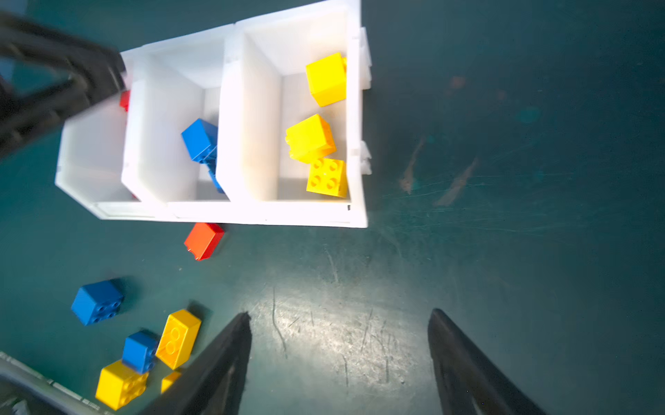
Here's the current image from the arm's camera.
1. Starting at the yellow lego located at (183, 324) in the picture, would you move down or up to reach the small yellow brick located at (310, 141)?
Up.
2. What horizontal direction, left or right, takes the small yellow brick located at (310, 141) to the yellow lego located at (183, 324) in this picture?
Left.
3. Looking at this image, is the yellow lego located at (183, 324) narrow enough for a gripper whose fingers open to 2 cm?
No.
